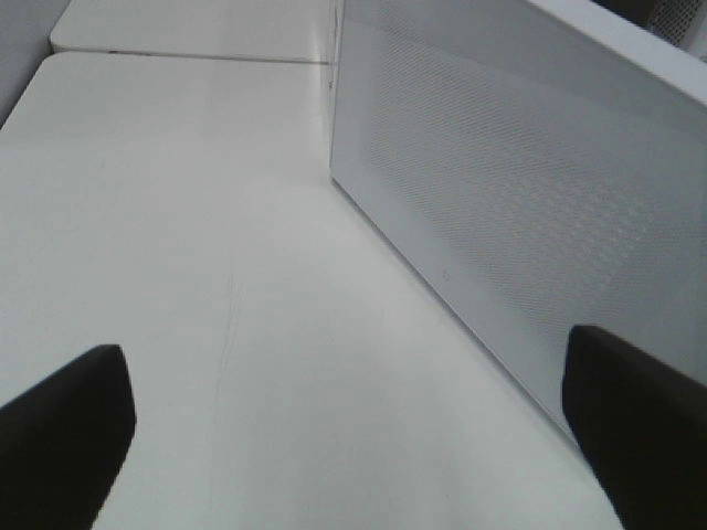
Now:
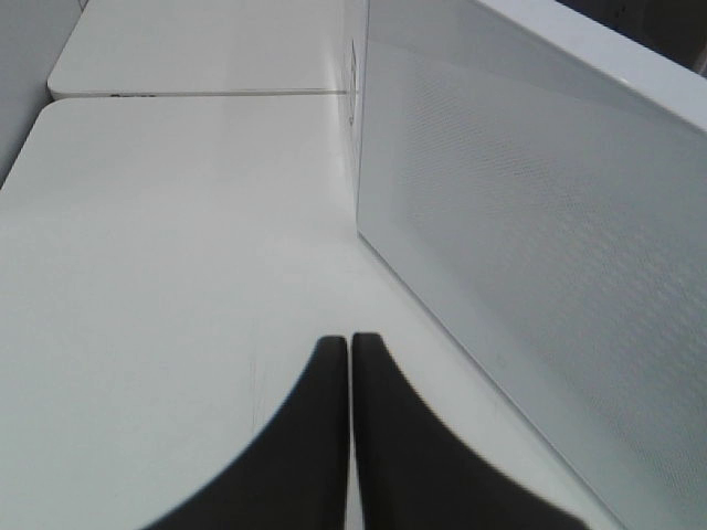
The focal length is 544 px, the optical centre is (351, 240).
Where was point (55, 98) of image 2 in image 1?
[56, 51]
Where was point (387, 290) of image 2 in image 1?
[353, 228]
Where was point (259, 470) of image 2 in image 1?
on the gripper
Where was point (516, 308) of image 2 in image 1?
[459, 228]
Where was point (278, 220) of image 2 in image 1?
[260, 166]
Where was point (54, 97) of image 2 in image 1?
[55, 50]
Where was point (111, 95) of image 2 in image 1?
[109, 51]
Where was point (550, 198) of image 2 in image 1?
[486, 121]
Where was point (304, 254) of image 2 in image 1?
[281, 195]
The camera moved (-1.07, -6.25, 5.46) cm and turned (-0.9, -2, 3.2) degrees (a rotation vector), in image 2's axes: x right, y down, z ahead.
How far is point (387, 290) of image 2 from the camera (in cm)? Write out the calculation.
Match in image 1: (353, 228)
Lens distortion: small
With the camera's turn undone = (353, 228) rotated by (0.9, 2, -3.2) degrees = (371, 219)
Disparity in y = 219 − 290 = -71 px
Pixels from centre = 219 − 240 = -21 px
Depth = (focal length × move down − pixels from centre × move ahead) ÷ disparity = (544 × (-6.25) − (-21) × 5.46) ÷ (-71) = (-3400 − (-114.66)) ÷ (-71) = -3285.34 ÷ (-71) = 46.3 cm
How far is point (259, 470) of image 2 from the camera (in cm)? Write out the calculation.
Match in image 1: it moves with the camera, so can't triangulate
Depth by eye ≈ 7.1 cm
